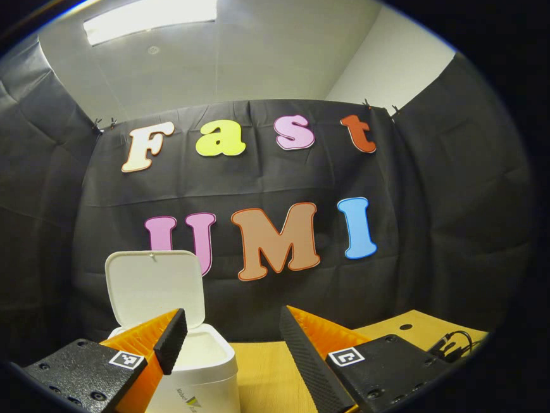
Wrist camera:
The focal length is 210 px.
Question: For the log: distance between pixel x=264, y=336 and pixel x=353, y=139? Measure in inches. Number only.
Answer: 40.2

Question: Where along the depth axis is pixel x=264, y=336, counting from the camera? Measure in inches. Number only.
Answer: 25.8

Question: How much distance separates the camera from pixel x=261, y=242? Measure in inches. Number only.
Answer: 28.3

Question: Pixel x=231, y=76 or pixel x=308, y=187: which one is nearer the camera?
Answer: pixel x=308, y=187

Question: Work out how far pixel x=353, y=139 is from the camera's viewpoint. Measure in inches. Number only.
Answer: 32.2

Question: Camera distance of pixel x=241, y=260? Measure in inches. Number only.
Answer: 27.7

